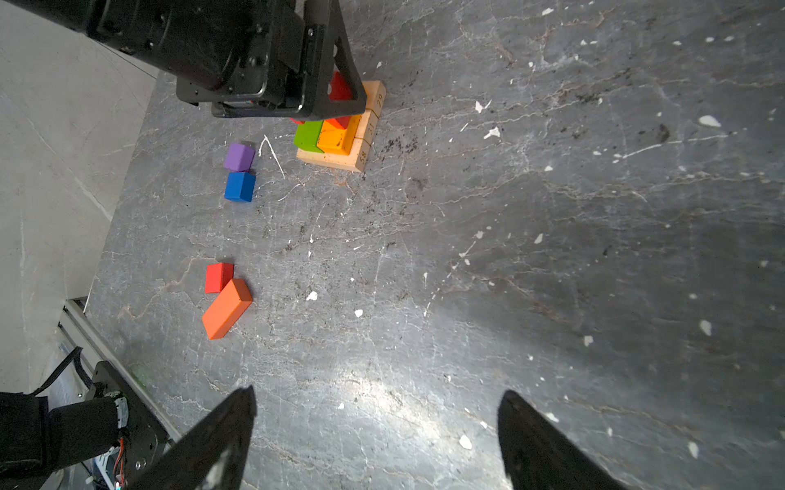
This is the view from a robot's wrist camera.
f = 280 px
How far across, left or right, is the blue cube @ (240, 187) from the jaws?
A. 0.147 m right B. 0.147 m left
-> B
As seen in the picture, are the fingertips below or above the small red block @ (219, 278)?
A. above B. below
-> B
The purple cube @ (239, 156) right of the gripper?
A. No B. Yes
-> A
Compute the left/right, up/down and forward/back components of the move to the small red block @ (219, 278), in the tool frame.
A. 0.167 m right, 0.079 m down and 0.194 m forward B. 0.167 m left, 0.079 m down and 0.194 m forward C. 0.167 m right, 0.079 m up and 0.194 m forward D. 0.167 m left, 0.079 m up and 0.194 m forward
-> B
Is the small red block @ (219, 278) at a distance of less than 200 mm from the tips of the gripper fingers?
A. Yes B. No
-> B
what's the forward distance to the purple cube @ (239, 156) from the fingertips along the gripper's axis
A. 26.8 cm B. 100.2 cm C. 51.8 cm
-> A
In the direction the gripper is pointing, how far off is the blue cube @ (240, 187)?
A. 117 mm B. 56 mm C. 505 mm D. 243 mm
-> D
